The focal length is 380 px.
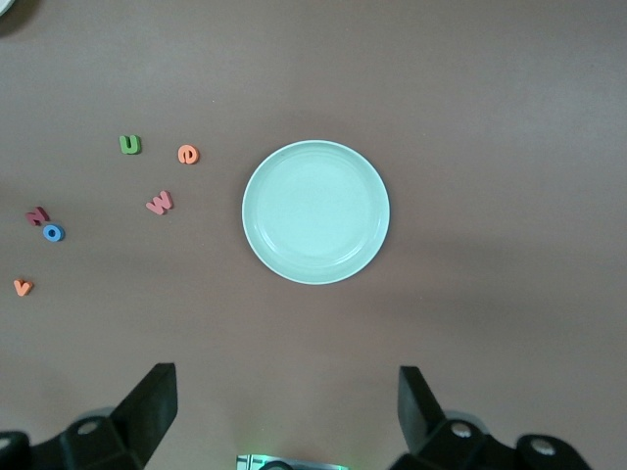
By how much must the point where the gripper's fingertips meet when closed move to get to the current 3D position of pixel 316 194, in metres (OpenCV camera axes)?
(0.012, -0.118, 0.361)

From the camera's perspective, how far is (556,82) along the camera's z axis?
0.485 meters

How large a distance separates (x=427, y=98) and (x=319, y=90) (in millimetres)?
141

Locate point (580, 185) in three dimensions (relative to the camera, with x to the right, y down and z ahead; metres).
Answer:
(0.364, -0.070, 0.517)

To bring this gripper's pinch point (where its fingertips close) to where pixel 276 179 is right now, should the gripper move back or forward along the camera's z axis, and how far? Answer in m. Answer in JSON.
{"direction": "forward", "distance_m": 0.356}

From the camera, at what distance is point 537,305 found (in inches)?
22.15

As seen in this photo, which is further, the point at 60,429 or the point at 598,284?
the point at 60,429

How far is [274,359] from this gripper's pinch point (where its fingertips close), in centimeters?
45.9

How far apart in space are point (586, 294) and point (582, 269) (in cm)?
4.0

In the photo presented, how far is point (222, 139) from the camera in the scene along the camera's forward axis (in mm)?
514

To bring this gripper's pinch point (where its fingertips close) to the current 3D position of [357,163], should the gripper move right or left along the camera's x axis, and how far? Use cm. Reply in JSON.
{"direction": "right", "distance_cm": 6.5}

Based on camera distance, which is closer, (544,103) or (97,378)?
(544,103)

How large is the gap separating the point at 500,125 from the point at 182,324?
1.773 ft

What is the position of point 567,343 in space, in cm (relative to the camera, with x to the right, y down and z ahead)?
(38.6, 16.4, 57.6)

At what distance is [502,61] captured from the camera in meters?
0.480

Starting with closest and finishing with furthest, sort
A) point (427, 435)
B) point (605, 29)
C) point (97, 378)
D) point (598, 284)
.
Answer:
point (427, 435) < point (605, 29) < point (598, 284) < point (97, 378)

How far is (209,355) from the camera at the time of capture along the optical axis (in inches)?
23.64

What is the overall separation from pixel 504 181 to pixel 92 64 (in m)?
0.573

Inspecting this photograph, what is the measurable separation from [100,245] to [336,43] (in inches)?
17.26

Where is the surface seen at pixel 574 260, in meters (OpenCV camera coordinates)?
(0.374, 0.035, 0.543)

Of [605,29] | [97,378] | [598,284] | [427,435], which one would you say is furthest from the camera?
[97,378]

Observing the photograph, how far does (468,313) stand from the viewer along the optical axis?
1.867 feet

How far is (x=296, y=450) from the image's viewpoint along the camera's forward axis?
64.3cm

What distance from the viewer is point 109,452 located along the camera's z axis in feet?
0.323

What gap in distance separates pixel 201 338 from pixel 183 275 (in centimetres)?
10.6

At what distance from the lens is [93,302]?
22.92 inches

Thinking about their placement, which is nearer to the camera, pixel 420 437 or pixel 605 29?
pixel 420 437
